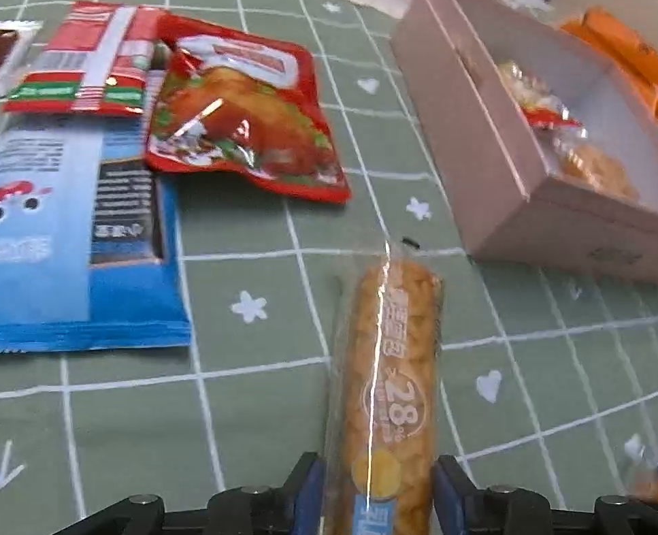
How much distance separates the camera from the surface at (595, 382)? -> Around 24.5 cm.
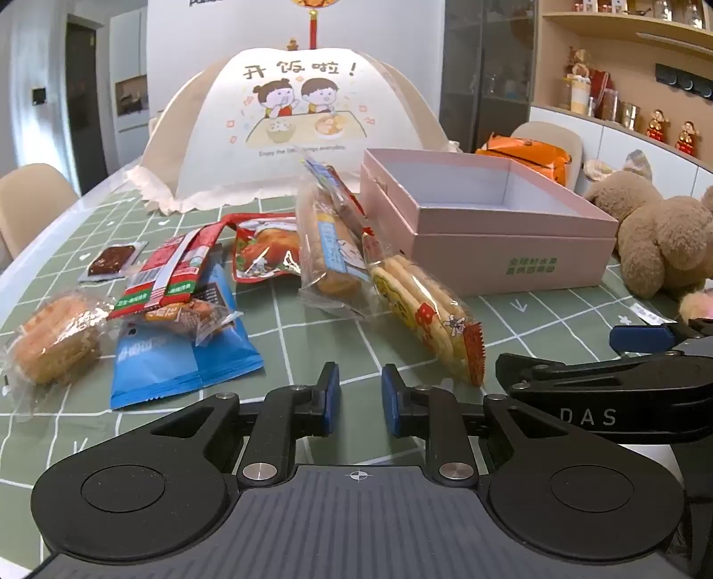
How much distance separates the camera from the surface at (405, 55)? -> Around 169.4 cm.
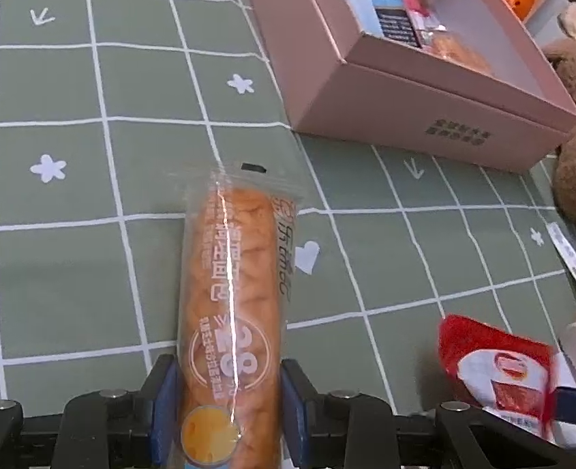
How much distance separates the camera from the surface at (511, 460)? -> Around 7.9 cm.
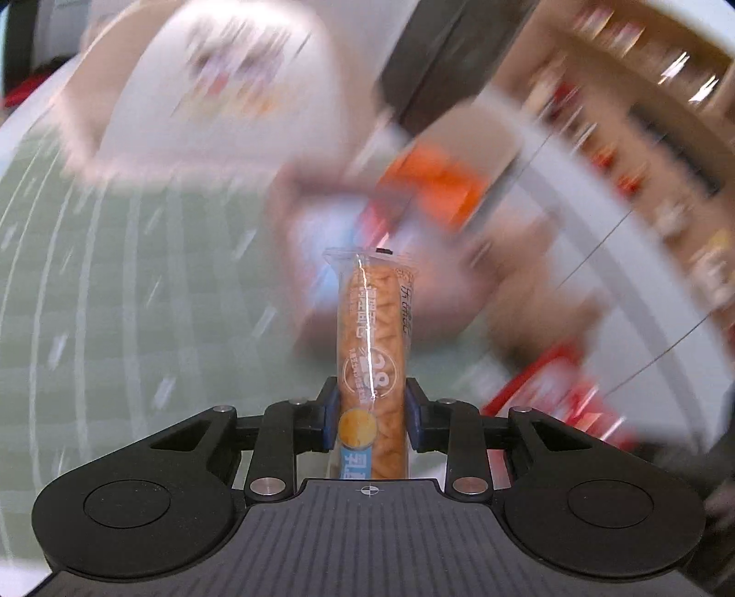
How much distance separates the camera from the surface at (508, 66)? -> Around 113.8 cm.
